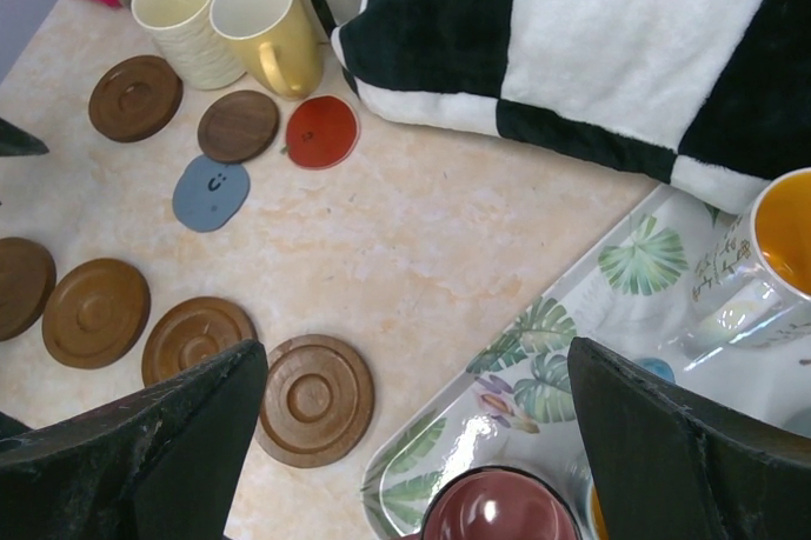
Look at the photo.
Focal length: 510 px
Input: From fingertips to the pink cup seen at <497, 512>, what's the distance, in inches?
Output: 6.9
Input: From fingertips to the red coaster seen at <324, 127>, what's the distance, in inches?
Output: 16.5
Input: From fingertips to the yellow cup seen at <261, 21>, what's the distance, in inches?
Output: 17.4
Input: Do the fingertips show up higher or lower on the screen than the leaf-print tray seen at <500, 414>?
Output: higher
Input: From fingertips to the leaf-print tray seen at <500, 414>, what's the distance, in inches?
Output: 10.7
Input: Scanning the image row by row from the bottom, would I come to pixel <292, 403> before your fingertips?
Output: yes
